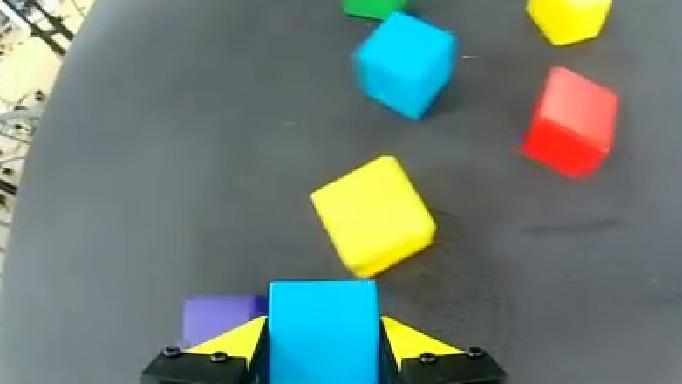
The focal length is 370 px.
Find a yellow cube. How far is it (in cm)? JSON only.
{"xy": [375, 215], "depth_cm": 12.1}
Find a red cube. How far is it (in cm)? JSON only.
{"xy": [569, 123], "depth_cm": 11.7}
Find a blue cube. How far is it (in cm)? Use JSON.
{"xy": [321, 330], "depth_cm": 9.3}
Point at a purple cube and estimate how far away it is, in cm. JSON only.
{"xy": [218, 313], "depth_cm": 12.0}
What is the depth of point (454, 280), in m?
0.136
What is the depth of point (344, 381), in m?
0.086
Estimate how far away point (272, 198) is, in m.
0.164
